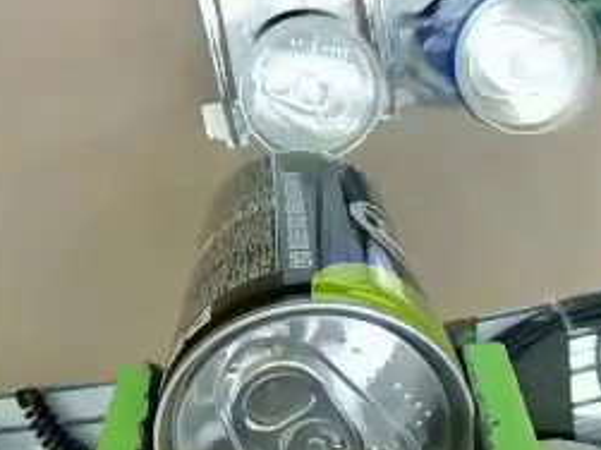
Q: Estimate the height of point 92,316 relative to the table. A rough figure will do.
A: It's 0 cm up.
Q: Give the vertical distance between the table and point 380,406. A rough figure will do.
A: Its height is 32 cm.
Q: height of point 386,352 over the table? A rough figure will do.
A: It's 32 cm up.
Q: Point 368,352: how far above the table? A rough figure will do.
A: Its height is 32 cm.
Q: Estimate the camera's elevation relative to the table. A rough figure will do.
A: The camera is at 43 cm.
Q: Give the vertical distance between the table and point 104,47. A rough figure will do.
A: Its height is 0 cm.
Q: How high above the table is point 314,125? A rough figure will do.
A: Its height is 13 cm.
